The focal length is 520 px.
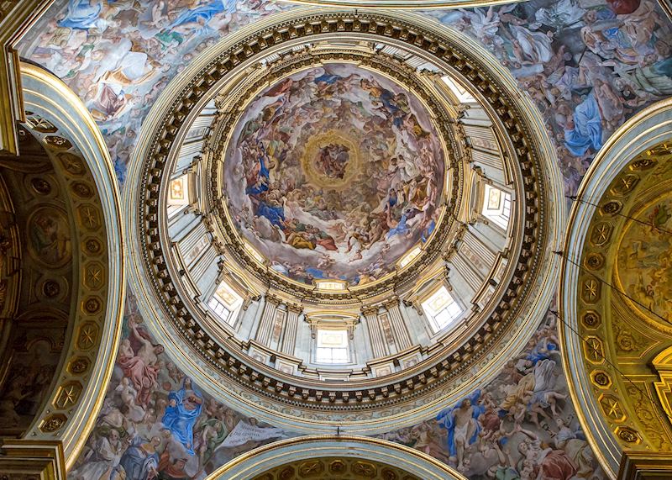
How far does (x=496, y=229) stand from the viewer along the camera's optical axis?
20.5 metres

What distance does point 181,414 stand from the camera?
640 inches

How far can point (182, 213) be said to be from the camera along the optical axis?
21.0 m

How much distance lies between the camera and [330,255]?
29516 mm

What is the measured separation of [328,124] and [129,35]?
19.0 m

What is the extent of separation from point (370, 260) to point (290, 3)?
1708 cm

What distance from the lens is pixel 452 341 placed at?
1920 cm

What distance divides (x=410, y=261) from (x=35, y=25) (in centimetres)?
1964

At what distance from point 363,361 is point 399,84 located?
42.1ft

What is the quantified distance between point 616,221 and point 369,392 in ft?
32.2

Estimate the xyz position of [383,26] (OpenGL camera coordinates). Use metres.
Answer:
(1.38, 6.20, -15.06)

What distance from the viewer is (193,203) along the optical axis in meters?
22.1

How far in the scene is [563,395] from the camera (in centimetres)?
1569

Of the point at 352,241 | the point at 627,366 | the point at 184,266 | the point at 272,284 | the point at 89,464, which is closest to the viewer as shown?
the point at 89,464

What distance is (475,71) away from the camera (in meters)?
15.6

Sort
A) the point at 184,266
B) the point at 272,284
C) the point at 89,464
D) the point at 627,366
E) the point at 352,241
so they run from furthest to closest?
the point at 352,241 > the point at 272,284 > the point at 184,266 > the point at 627,366 > the point at 89,464

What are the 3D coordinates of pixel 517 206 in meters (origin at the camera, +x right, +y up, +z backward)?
(6.31, 1.17, -17.98)

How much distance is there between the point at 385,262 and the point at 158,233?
13844 millimetres

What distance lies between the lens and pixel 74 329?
14.6 meters

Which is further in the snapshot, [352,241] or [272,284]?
[352,241]

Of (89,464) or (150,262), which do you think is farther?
(150,262)

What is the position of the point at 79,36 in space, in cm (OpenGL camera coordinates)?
(-553, 438, -1117)

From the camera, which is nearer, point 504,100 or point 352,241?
point 504,100
